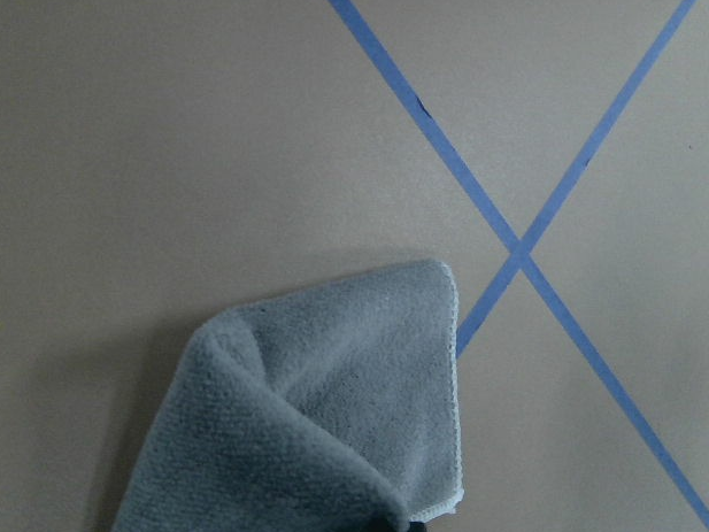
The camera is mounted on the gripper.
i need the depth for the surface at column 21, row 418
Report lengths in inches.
That's 6.8 inches.
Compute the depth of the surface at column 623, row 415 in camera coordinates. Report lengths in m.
Looks like 0.333 meters.
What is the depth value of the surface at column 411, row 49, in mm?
That's 260 millimeters.
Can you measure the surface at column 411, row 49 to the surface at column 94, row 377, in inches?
It comes to 7.9 inches.
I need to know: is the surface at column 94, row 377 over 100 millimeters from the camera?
yes
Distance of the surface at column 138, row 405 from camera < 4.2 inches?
no
